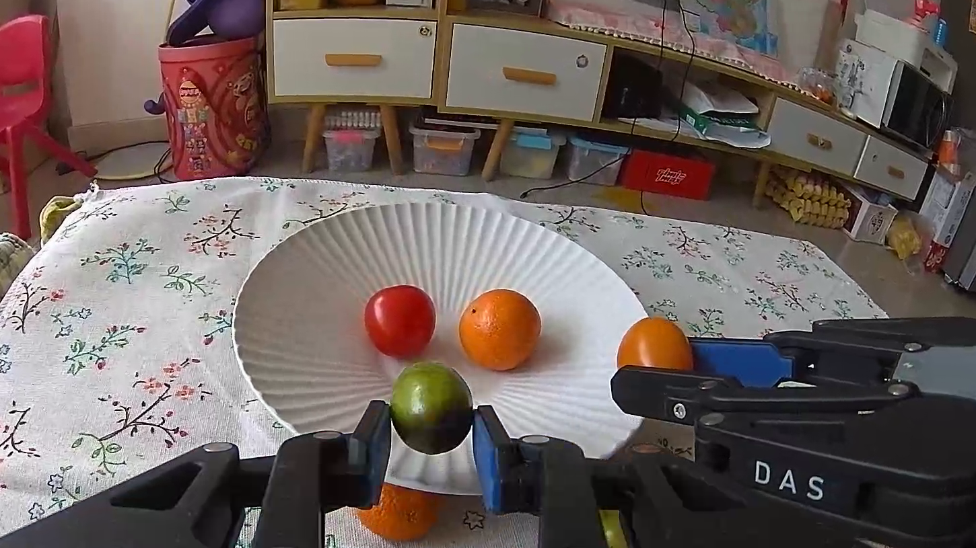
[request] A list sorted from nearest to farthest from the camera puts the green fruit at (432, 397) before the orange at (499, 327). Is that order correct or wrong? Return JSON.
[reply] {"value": "correct"}
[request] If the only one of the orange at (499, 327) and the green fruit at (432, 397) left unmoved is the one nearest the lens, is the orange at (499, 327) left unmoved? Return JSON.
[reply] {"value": "no"}
